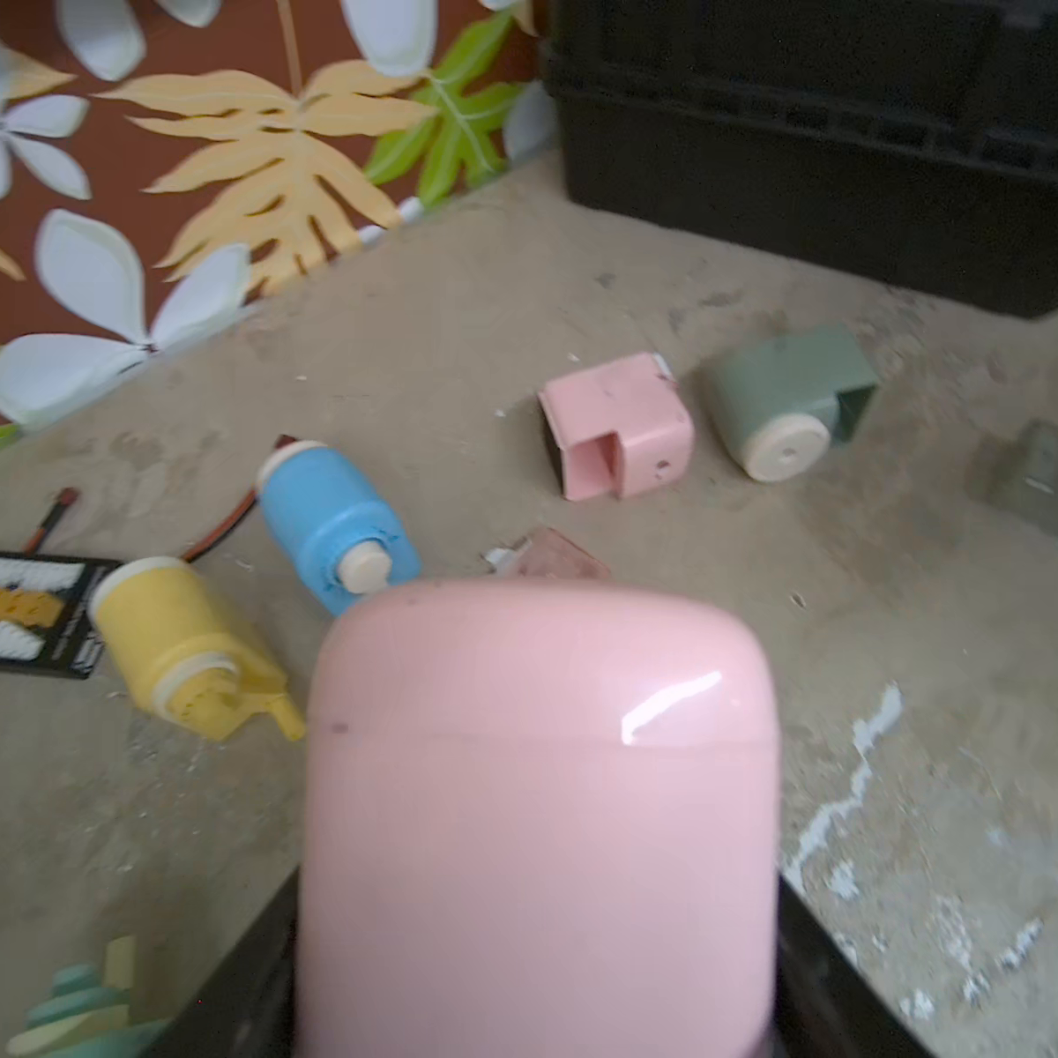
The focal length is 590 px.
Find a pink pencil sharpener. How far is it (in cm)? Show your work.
Position in the image: (619, 420)
Endpoints: (556, 448), (685, 408)
Apparent size = √((685 − 556)² + (448 − 408)²) = 135 px
Real size ≈ 7.7 cm
Distance from the camera = focal length × real size / apparent size = 590 × 7.7 / 135 = 33.7 cm
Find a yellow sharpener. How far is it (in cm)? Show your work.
Position in the image: (202, 674)
Endpoints: (128, 564), (235, 727)
Apparent size = √((235 − 128)² + (727 − 564)²) = 195 px
Real size ≈ 9.1 cm
Distance from the camera = focal length × real size / apparent size = 590 × 9.1 / 195 = 27.5 cm
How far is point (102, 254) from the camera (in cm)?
45.5
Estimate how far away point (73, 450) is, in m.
0.445
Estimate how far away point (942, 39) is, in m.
0.328
